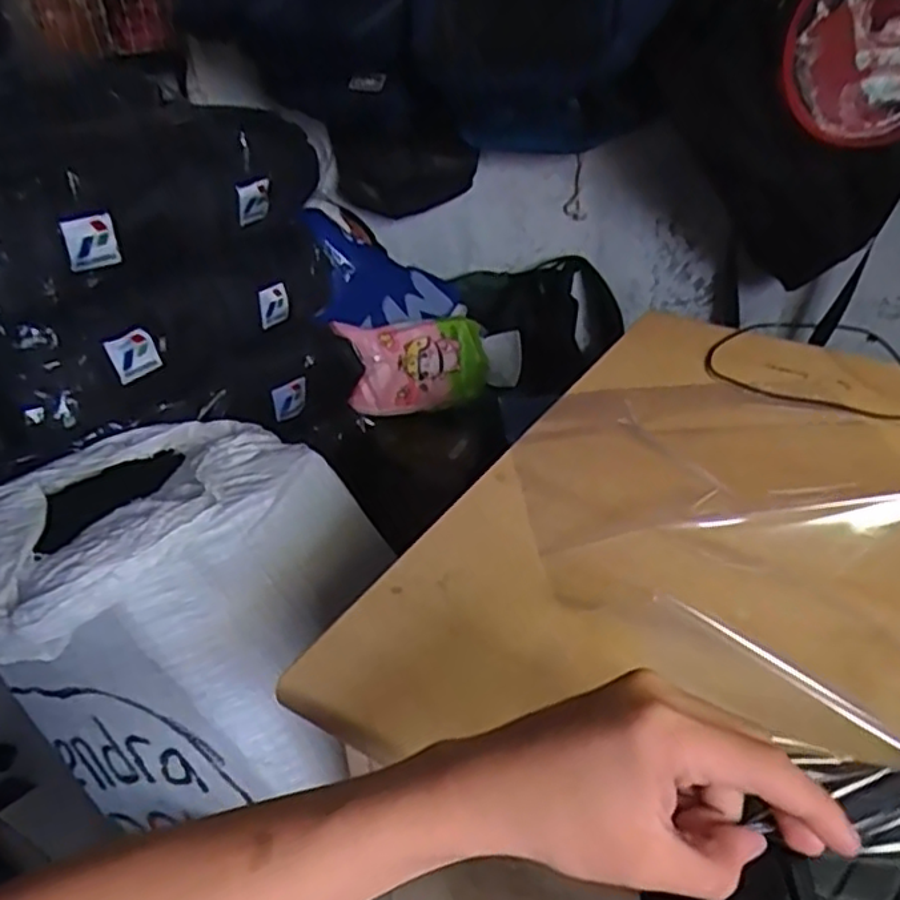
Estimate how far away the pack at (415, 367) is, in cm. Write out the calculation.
Edge pixels: (346, 340), (518, 332)
Real size: about 30.6 cm
Size in the image = sqrt((518 - 346)^2 + (340 - 332)^2) = 172 px
Focal length: about 750 px
Distance from the camera = focal length * real size / size in the image = 750 * 30.6 / 172 = 133.4 cm
